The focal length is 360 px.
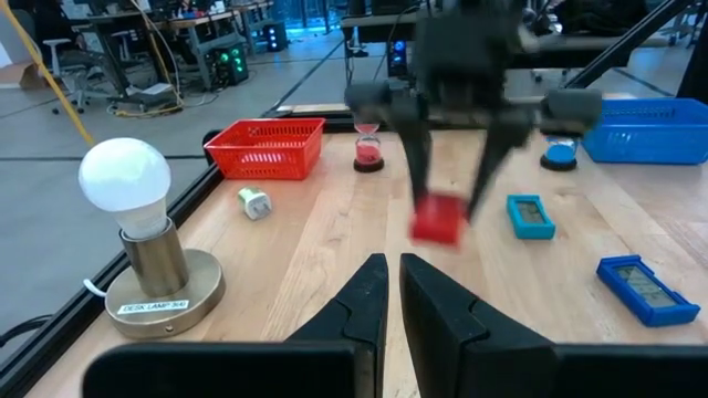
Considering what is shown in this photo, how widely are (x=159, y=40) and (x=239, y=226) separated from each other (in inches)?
163.26

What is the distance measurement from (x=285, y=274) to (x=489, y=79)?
0.249 meters

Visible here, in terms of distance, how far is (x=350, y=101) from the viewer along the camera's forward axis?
0.947 ft

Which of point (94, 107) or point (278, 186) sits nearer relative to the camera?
point (278, 186)

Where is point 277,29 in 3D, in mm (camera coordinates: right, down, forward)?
(-1156, -2526, 5186)

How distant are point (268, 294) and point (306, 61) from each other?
518.4cm

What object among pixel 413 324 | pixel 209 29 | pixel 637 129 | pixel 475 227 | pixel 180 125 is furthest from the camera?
pixel 209 29

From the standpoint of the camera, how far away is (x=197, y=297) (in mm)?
310

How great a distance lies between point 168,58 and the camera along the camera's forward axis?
12.540 feet

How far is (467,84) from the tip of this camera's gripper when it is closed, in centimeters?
18.3

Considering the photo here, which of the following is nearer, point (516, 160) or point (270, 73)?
point (516, 160)

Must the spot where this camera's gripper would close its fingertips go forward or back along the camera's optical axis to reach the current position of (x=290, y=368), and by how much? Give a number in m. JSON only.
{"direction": "back", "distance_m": 0.074}

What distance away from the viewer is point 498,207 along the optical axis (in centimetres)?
41.9

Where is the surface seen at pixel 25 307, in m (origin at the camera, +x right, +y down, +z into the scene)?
(-1.386, 0.440, 1.489)

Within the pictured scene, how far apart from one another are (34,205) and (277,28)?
3975mm

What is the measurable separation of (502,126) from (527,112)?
0.80 inches

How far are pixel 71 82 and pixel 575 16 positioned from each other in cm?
466.9

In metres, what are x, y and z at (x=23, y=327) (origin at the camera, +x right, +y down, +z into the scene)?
(-1.009, 0.379, 1.077)

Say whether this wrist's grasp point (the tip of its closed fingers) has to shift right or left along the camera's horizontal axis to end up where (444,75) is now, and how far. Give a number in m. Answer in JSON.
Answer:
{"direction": "right", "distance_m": 0.048}

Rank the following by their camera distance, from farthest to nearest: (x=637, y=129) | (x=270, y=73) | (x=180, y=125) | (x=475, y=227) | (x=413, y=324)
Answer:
1. (x=270, y=73)
2. (x=180, y=125)
3. (x=637, y=129)
4. (x=475, y=227)
5. (x=413, y=324)

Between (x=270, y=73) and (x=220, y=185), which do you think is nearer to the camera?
(x=220, y=185)

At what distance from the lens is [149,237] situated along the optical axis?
28.3 centimetres

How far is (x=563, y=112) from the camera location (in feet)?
0.752

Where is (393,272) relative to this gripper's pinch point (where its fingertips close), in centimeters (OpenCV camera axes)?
(2.5, 4.7, 23.3)

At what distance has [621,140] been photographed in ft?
1.518

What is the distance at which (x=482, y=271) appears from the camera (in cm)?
33.3

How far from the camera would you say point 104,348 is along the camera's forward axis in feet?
0.961
